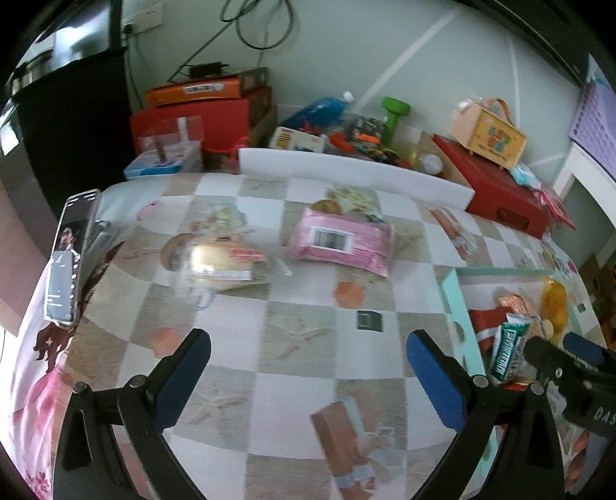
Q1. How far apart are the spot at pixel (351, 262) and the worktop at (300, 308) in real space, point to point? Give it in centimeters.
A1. The direct distance between the spot at pixel (351, 262) and the worktop at (300, 308) works out to 7 cm.

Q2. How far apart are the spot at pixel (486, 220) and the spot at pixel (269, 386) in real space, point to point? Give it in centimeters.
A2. The direct distance between the spot at pixel (486, 220) and the spot at pixel (269, 386) works out to 43 cm.

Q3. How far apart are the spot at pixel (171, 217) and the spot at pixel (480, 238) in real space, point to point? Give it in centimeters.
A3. The direct distance between the spot at pixel (171, 217) and the spot at pixel (480, 238) works out to 45 cm.

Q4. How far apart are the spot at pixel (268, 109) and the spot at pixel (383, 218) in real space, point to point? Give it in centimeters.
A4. The direct distance between the spot at pixel (268, 109) and the spot at pixel (383, 218) works out to 44 cm.

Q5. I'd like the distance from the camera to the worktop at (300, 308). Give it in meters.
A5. The distance between the lens and the worktop at (300, 308) is 0.21 m.

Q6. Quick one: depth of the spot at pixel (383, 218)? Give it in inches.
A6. The spot at pixel (383, 218) is at a depth of 11 in.

